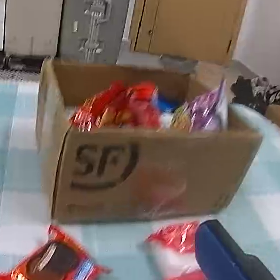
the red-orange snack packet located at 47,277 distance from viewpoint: 0.260 m
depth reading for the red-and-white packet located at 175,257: 0.337 m
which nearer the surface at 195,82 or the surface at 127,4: the surface at 195,82
